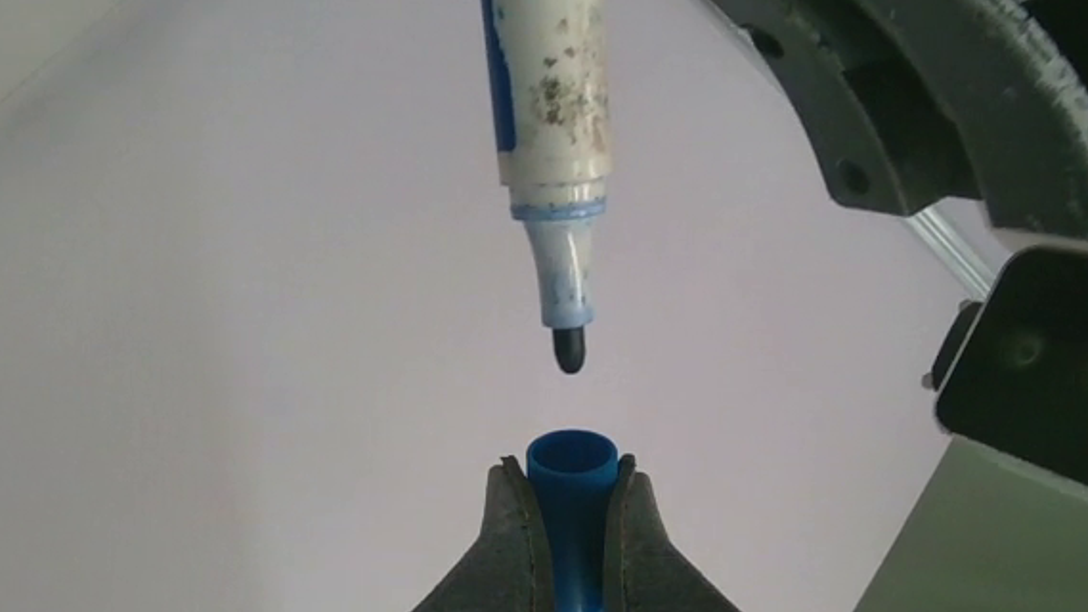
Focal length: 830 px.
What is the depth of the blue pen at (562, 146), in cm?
10.7
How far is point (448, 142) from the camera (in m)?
0.821
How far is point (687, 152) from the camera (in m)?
0.915
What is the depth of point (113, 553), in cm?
69.4
